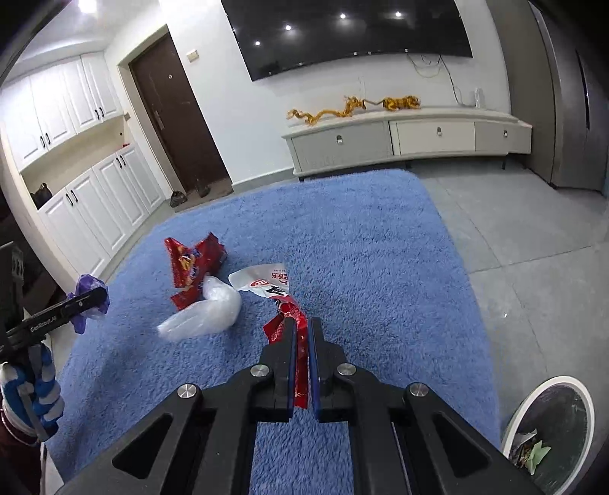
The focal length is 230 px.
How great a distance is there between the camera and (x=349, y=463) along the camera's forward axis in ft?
0.33

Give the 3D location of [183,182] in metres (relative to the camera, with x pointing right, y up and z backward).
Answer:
(-1.437, 1.010, -2.490)

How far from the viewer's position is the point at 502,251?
682 millimetres

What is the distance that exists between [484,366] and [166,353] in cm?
28.4

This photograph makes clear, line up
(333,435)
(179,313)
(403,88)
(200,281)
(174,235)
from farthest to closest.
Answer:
(403,88)
(174,235)
(200,281)
(179,313)
(333,435)

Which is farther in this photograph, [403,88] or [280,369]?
[403,88]

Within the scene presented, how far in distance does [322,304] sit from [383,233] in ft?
0.35

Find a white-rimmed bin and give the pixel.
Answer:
(552, 385)

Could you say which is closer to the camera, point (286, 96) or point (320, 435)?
point (320, 435)

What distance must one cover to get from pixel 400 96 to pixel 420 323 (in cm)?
167.5

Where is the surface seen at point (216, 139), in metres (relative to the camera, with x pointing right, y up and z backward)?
(-0.664, 0.987, -1.556)

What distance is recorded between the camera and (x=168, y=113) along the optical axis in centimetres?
186.9

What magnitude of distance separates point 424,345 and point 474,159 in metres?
1.86

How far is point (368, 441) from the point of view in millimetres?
47

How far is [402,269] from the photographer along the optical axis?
198mm

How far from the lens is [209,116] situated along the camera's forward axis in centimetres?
142.0

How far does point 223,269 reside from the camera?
0.915ft

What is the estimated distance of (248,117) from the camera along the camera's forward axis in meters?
1.42
